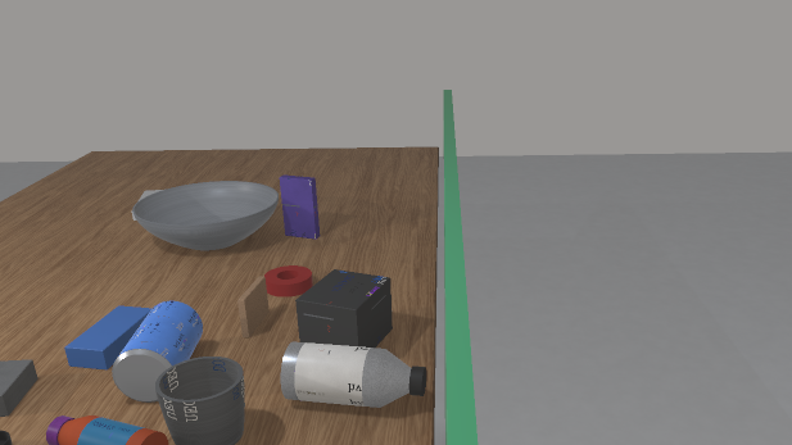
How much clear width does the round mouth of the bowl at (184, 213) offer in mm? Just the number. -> 228
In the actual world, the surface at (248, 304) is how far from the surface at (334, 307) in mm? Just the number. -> 139
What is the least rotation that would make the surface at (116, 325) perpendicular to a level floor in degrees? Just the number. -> 90
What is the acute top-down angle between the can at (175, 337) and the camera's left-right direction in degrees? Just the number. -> 90
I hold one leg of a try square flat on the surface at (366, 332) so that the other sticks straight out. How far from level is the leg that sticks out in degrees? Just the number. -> 0
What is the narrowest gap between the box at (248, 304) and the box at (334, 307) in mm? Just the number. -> 81
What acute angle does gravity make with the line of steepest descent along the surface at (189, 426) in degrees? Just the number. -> 6
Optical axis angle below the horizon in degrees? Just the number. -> 20
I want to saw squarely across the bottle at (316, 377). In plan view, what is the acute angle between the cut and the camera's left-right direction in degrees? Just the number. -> 77
